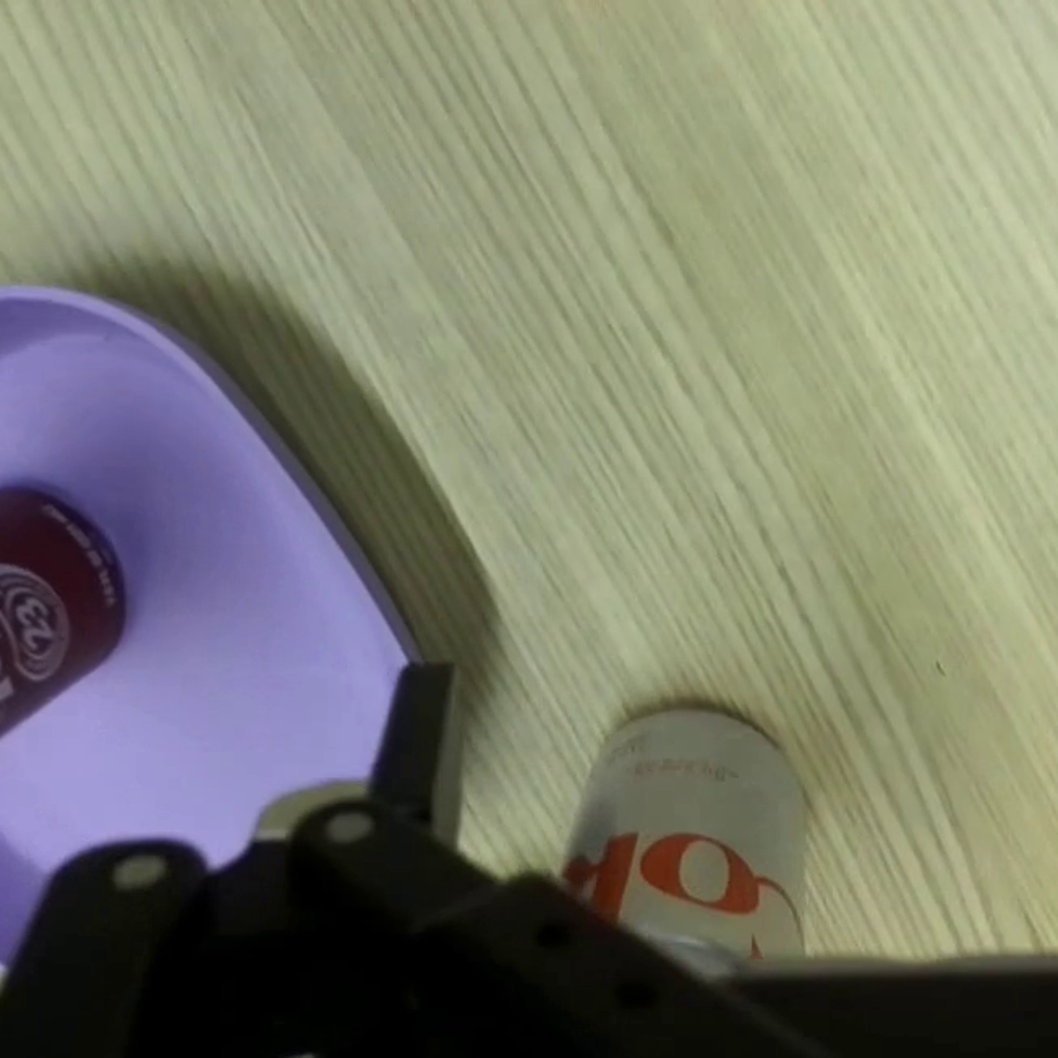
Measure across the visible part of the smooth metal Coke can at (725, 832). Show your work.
Physical size ≈ 5.5 cm
Edge pixels: (574, 827), (807, 836)
Size in the image = √((807 − 574)² + (836 − 827)²) = 233 px
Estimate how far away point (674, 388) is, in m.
0.28
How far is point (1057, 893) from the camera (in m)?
0.30
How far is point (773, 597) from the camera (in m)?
0.29
